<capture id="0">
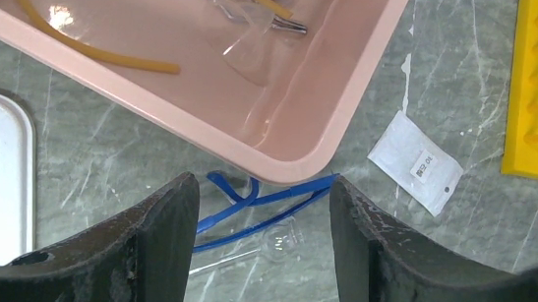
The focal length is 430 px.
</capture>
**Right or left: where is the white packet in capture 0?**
Right.

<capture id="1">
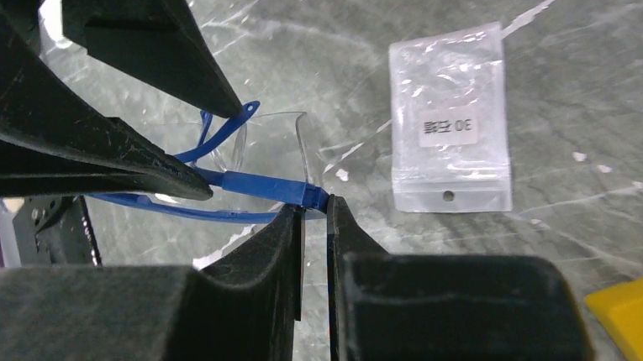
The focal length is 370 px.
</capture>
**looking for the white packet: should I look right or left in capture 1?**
Right.

